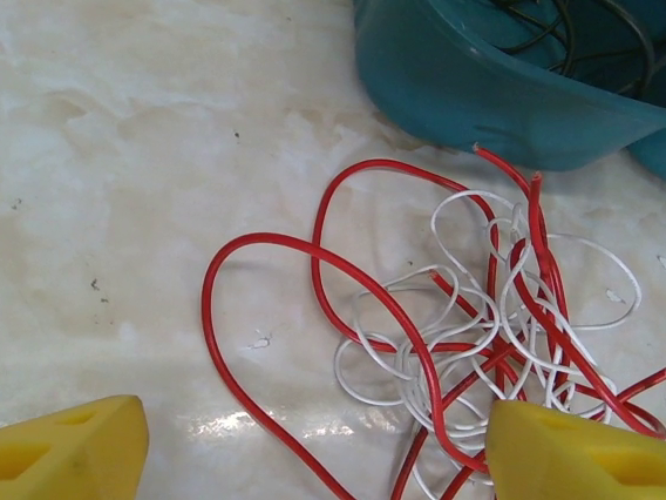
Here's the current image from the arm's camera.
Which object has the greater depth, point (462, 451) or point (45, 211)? point (462, 451)
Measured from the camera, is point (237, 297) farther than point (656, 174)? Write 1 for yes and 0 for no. 0
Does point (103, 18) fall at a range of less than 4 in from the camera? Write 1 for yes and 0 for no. 0
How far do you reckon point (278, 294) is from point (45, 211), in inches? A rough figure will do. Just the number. 3
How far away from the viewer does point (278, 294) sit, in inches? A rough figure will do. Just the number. 7
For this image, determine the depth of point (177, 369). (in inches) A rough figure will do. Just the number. 6
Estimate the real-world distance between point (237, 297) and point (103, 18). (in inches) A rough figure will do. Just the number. 5
